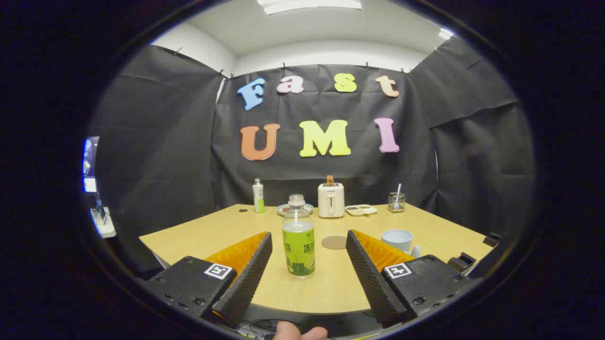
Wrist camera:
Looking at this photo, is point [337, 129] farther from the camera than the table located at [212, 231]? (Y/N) Y
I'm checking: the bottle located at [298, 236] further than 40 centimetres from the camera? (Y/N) N
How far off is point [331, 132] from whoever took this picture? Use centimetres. 100.4 centimetres
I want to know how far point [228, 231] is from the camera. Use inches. 19.3 inches
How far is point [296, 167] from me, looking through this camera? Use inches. 39.4 inches
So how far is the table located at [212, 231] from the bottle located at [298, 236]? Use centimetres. 43.8 centimetres
